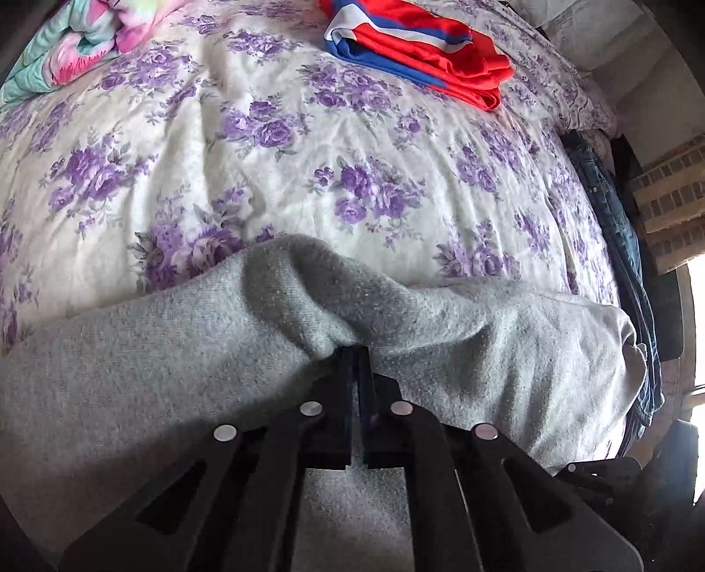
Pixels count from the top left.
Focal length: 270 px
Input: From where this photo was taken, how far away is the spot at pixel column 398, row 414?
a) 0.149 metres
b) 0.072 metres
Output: b)
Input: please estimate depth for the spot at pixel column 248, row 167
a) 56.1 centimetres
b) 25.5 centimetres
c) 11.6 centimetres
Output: c)
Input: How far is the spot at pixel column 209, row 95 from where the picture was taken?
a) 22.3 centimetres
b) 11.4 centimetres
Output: b)
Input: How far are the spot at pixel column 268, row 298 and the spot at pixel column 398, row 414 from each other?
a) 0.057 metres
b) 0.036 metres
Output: a)
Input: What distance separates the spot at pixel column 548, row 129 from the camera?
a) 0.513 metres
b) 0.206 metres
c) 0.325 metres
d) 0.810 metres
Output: c)
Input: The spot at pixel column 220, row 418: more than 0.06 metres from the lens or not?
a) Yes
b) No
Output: a)
